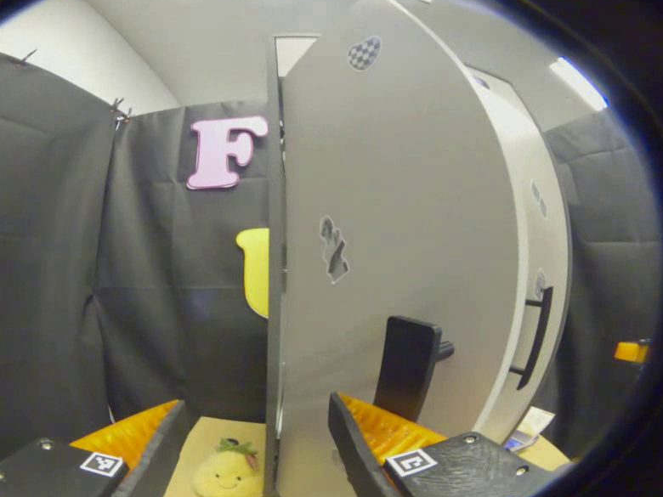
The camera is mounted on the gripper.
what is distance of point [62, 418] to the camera Around 322 millimetres.
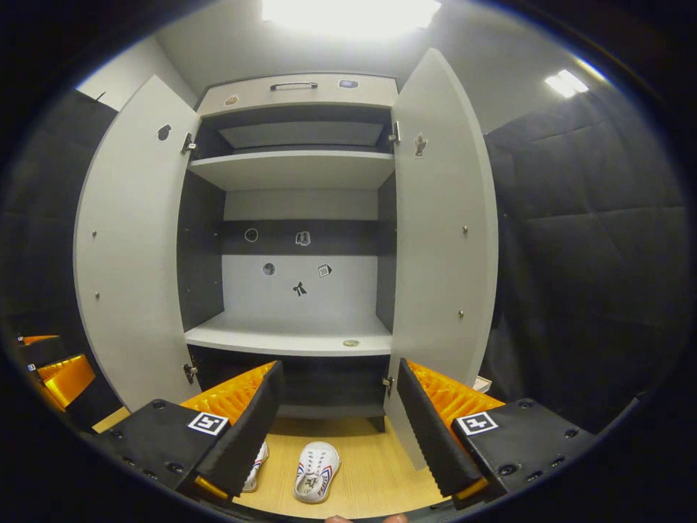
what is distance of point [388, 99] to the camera Around 449 millimetres.
